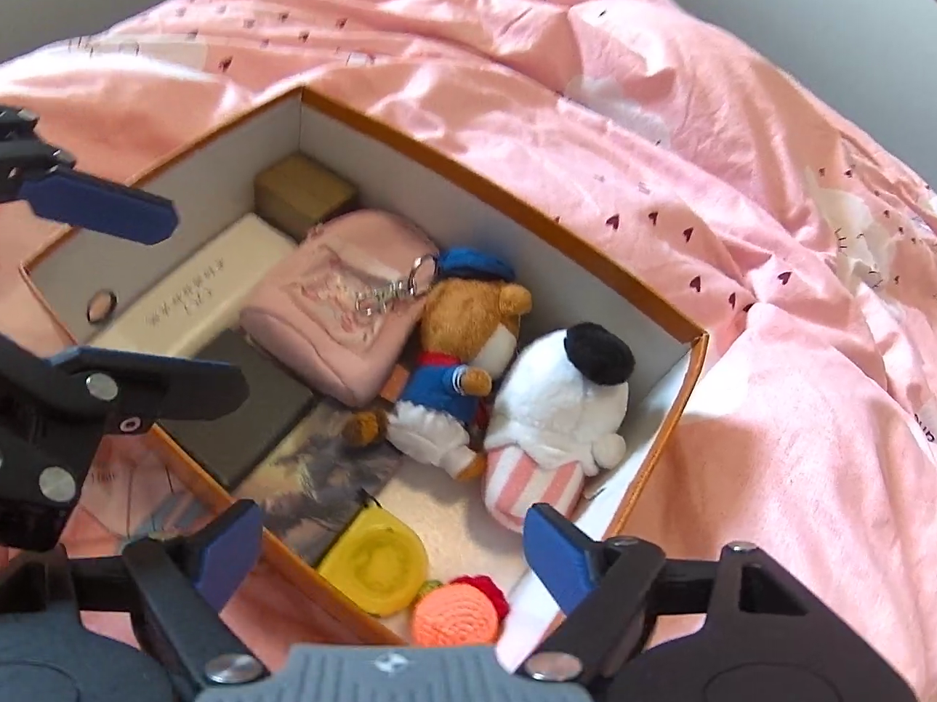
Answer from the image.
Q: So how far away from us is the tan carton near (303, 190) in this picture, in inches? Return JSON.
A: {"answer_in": 13.6}
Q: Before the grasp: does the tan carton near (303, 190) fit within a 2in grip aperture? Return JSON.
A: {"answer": false}
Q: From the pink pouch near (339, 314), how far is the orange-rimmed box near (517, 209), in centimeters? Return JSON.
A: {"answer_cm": 11.6}
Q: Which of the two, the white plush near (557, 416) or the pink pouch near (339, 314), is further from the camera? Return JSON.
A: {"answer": "pink pouch"}
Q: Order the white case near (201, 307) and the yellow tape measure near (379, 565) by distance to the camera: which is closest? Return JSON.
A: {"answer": "yellow tape measure"}
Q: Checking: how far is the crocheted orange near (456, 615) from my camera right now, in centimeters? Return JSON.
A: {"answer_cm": 25.4}
